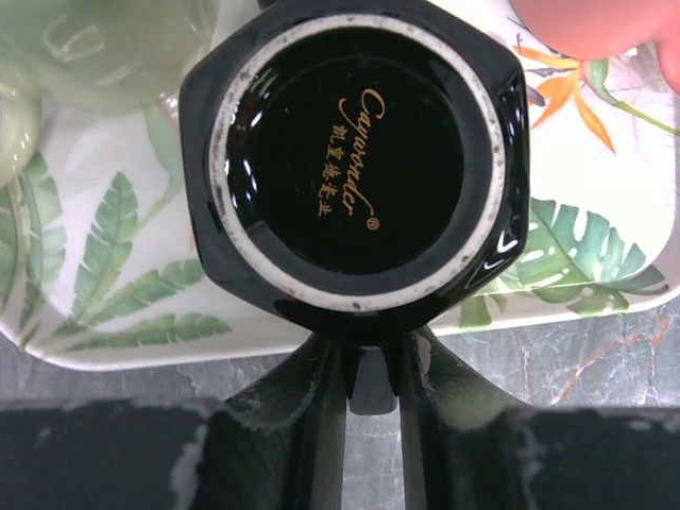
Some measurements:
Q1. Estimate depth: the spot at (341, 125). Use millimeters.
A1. 76

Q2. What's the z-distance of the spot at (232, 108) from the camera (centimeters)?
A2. 7.3

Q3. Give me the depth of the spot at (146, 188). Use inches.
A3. 7.6

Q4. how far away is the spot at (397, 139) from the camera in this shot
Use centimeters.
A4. 7.5

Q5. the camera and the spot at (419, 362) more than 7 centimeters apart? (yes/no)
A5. yes

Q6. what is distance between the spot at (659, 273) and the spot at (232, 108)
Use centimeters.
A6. 20.6

